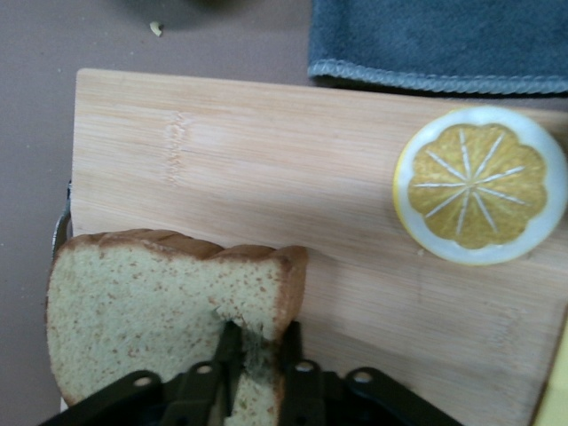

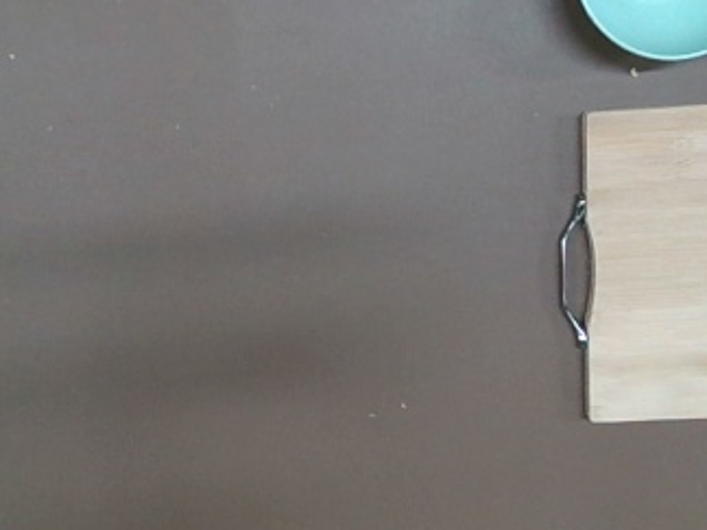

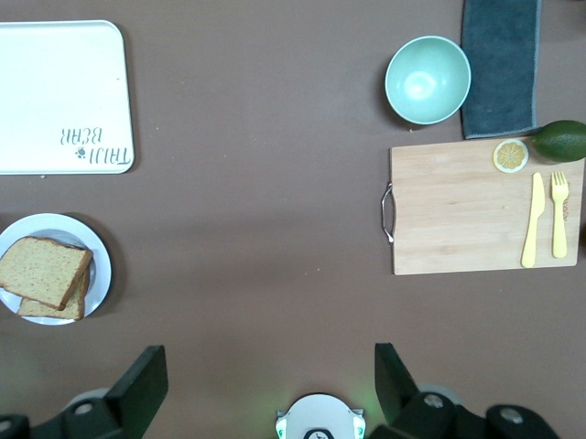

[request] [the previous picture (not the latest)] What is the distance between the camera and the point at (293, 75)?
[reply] 61.6 cm
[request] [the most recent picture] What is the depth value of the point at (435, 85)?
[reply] 59.3 cm
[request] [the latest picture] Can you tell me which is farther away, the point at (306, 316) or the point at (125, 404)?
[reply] The point at (306, 316)
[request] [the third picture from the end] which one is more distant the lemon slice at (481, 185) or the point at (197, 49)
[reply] The point at (197, 49)
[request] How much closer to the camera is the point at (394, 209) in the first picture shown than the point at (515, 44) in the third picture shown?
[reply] 44.2 cm
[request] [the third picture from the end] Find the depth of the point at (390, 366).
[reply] 14.8 cm
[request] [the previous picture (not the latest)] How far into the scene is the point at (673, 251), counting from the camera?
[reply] 61.8 cm
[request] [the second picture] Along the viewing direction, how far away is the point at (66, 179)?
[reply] 64.2 cm
